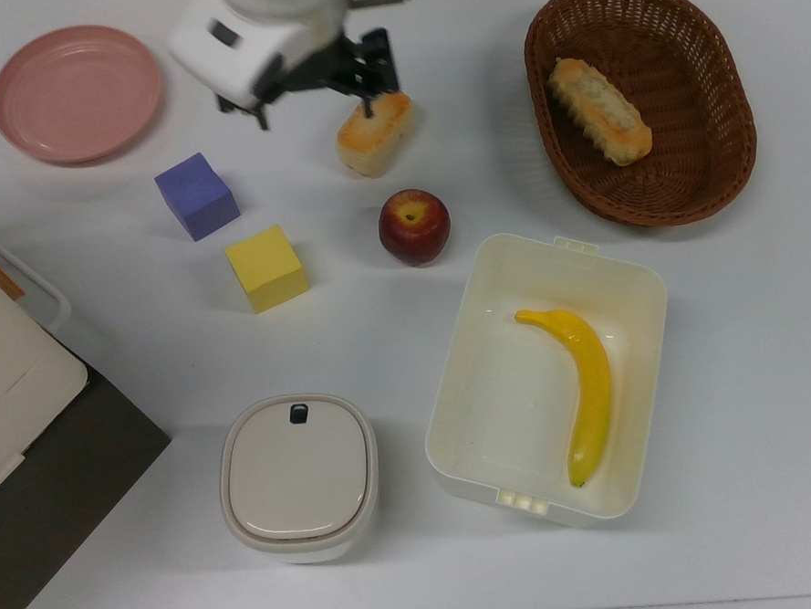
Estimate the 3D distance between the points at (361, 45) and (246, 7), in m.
0.14
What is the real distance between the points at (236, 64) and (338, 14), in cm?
8.1
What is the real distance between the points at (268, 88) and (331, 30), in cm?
11.7
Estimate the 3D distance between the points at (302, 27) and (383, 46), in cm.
12.1
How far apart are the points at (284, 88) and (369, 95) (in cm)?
7.9
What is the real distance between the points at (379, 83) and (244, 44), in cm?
17.9
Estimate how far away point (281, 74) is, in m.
0.59
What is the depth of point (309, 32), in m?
0.54
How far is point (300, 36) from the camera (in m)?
0.54
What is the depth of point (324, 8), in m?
0.53
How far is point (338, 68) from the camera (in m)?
0.64
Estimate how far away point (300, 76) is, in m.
0.60
